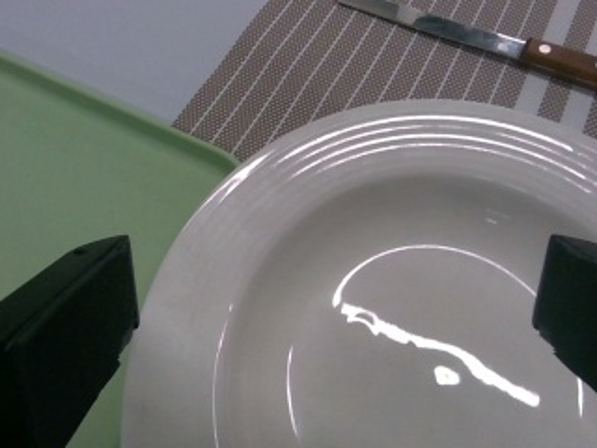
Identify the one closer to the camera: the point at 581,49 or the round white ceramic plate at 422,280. round white ceramic plate at 422,280
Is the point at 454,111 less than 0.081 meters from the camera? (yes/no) No.
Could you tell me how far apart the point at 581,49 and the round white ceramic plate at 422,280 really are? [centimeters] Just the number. 16.5
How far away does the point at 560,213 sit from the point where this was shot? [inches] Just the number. 6.0
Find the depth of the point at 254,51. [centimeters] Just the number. 22.7
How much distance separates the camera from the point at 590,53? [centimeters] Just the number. 21.7
